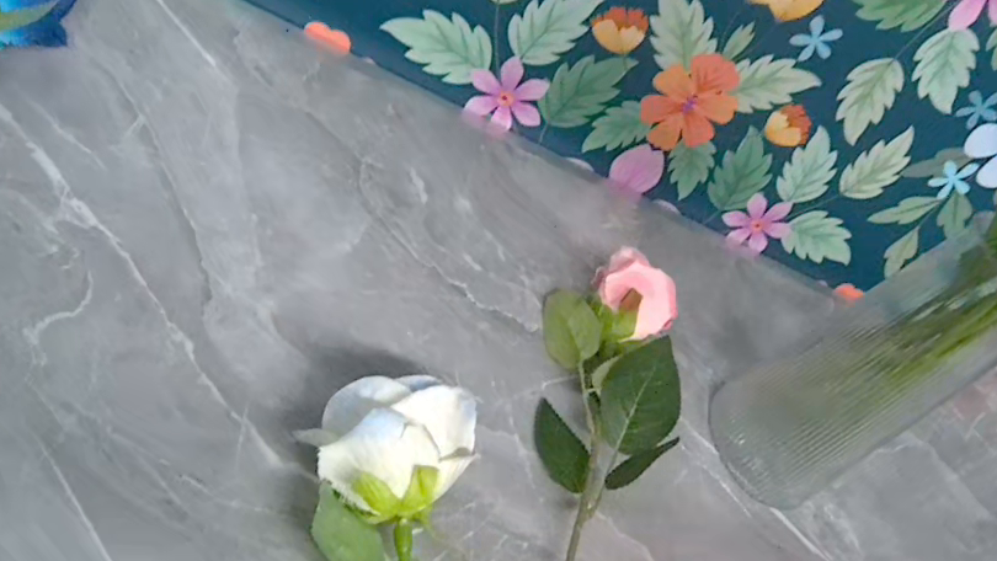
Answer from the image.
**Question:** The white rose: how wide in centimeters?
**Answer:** 6.3

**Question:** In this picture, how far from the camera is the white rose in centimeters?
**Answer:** 35.4

